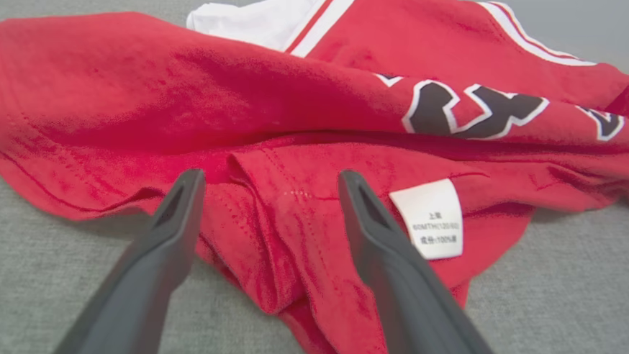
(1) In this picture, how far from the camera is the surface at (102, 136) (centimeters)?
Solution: 13.3
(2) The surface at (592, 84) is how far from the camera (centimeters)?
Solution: 22.2
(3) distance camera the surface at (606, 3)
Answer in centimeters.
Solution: 70.3
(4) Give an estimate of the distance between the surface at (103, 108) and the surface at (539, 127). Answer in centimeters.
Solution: 19.0
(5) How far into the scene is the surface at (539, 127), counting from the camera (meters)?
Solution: 0.168
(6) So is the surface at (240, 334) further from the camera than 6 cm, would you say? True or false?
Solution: True
